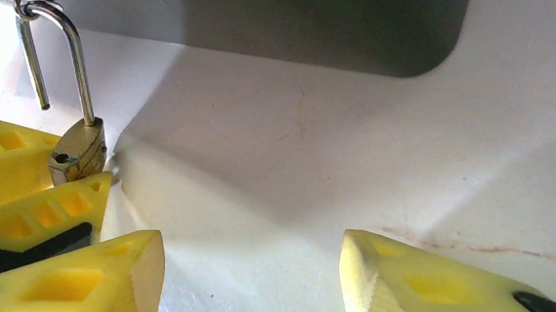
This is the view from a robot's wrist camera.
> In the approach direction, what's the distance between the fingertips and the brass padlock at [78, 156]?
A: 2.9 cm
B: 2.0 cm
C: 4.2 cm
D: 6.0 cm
D: 6.0 cm
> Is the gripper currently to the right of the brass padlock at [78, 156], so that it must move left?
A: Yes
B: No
A: Yes
